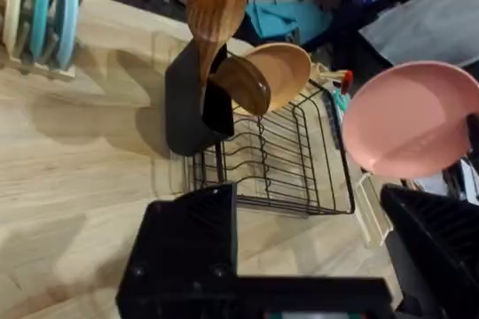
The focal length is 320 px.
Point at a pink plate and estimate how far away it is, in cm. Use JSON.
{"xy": [404, 128], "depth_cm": 44.9}
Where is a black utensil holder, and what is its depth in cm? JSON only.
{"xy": [200, 125], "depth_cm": 39.1}
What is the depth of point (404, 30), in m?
1.70
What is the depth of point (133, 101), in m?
0.48
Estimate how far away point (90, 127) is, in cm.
41.6
